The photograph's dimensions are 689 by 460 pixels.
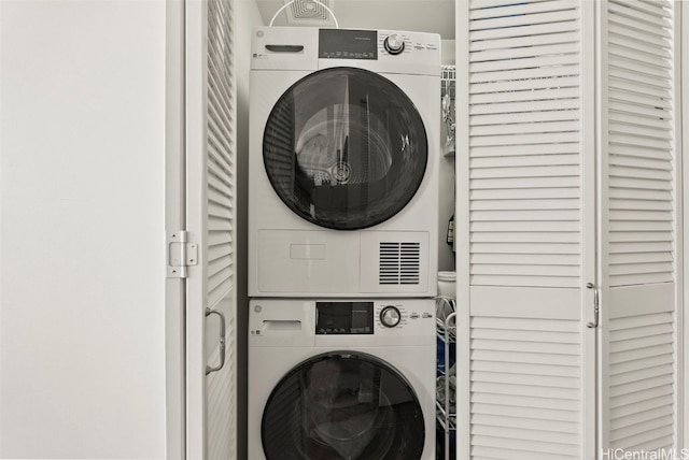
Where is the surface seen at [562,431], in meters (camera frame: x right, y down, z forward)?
(0.71, 0.66, 1.25)

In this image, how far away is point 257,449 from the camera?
1.50m

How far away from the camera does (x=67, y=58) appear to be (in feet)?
2.66

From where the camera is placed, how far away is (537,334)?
126cm

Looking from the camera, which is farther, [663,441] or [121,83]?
[663,441]

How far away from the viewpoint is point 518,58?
4.21ft

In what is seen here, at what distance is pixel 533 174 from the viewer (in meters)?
1.26

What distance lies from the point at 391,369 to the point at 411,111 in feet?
3.38

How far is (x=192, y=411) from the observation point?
0.85 meters

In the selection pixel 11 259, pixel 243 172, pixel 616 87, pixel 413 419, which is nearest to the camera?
pixel 11 259

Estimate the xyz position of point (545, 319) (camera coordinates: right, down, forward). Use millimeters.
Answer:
(659, 295, 1256)

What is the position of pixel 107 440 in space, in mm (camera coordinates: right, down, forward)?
(-504, 447, 813)

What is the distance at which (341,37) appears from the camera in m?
1.56

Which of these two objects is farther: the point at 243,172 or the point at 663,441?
the point at 243,172

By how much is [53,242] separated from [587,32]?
1.59 metres

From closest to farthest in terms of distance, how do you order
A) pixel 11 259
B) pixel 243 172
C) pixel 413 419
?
pixel 11 259, pixel 413 419, pixel 243 172

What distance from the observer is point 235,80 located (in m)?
1.42

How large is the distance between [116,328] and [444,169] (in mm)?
1992

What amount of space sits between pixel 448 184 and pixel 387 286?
1.08 m

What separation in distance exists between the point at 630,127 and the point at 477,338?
865 mm

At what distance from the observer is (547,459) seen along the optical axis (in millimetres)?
1254

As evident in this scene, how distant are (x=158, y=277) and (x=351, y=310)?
870 millimetres

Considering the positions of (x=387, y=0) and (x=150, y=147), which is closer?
(x=150, y=147)
